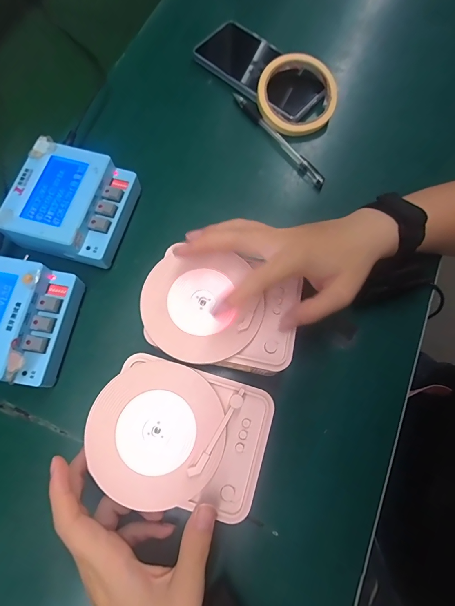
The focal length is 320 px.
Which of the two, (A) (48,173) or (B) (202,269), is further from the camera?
(A) (48,173)

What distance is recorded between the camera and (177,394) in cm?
24.8

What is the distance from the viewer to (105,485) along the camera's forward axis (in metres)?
0.23

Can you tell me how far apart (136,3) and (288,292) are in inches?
20.33

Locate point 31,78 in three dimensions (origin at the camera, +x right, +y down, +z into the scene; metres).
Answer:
(-0.256, -0.293, 0.419)

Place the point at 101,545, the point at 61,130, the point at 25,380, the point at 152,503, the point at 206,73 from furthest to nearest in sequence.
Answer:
the point at 61,130
the point at 206,73
the point at 25,380
the point at 152,503
the point at 101,545

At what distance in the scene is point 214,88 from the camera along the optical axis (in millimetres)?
404

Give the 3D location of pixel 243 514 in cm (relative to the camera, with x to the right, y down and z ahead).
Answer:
(1.2, 15.2, 23.1)

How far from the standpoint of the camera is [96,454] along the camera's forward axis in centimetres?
23.1

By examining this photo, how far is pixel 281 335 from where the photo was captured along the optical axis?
0.888 feet

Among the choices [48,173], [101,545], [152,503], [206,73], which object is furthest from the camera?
[206,73]

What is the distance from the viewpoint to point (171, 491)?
23.0 centimetres

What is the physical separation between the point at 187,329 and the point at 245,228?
0.09 metres

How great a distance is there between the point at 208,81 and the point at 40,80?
8.74 inches

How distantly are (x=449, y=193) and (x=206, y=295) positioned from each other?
258 mm

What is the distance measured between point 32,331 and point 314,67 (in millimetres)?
417

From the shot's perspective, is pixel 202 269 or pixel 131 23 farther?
pixel 131 23

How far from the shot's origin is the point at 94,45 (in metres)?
0.51

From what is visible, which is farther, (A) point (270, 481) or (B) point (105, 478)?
(A) point (270, 481)

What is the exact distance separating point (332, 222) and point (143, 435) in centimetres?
22.8

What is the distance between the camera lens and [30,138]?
45.1cm

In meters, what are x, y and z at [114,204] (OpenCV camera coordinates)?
(-0.111, -0.097, 0.315)

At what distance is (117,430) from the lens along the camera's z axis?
0.783 feet
